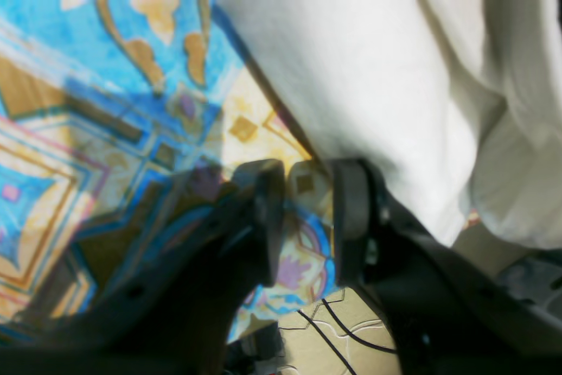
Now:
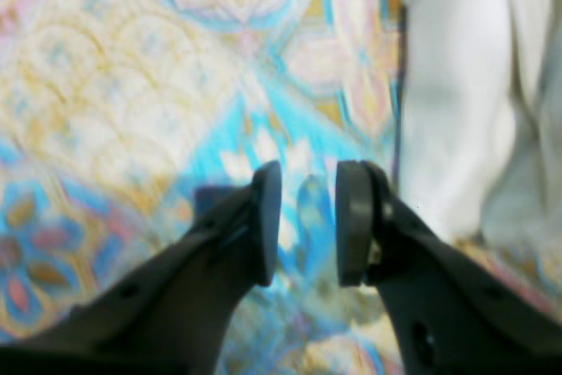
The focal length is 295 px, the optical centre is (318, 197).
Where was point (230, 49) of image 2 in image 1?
out of view
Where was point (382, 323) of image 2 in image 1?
hidden
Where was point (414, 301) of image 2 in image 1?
on the gripper
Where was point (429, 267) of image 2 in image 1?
on the gripper
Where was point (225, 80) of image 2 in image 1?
out of view
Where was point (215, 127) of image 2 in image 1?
out of view
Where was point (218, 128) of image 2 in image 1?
out of view
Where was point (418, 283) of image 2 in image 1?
on the gripper
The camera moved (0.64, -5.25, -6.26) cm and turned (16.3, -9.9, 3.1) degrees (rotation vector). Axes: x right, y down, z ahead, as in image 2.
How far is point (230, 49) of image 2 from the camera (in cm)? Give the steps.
Match in image 1: out of view, so can't triangulate
Depth ≈ 14.7 cm
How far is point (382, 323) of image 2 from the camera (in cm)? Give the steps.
Match in image 1: hidden, so can't triangulate
Depth ≈ 18.5 cm
